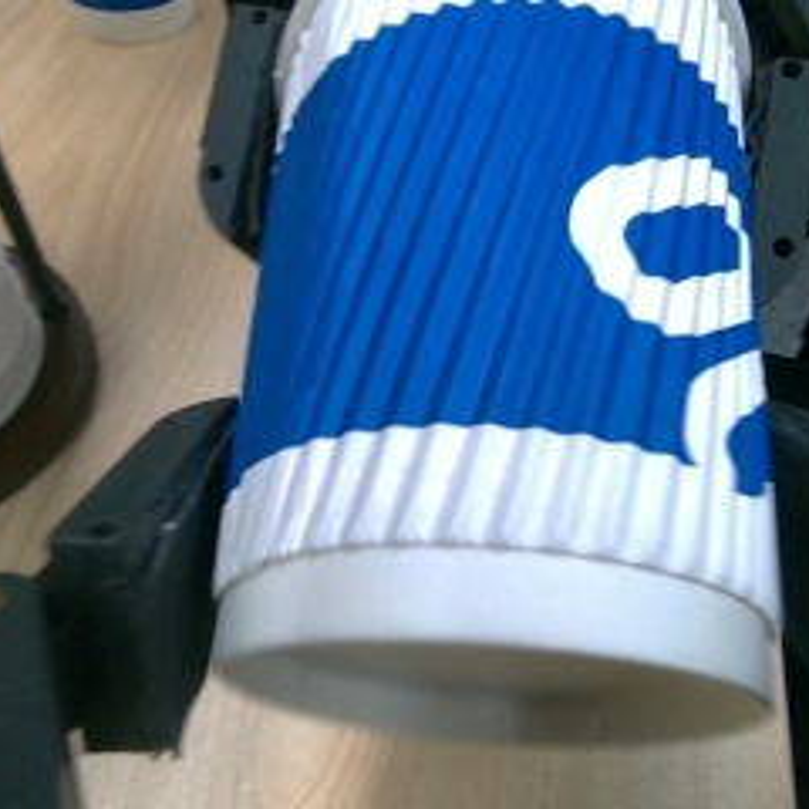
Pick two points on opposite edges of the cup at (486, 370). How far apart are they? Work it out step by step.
True span ≈ 5.1 cm
Edge pixels: (247, 370), (760, 370)
Span in pixels = 760 - 247 = 513 px
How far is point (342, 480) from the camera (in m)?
0.062
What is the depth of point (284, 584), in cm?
6.3
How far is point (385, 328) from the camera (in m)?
0.065
